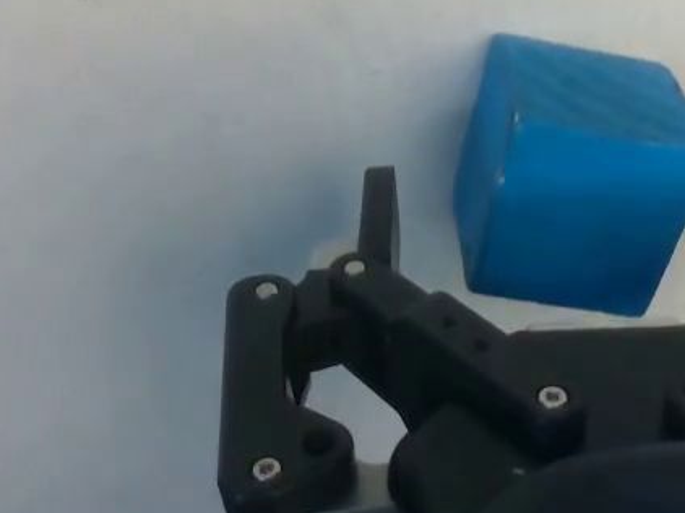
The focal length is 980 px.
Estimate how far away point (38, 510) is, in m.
0.36
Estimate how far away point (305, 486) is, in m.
0.15
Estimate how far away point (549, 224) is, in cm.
23.9
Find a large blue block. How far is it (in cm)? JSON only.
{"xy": [586, 163], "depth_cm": 22.8}
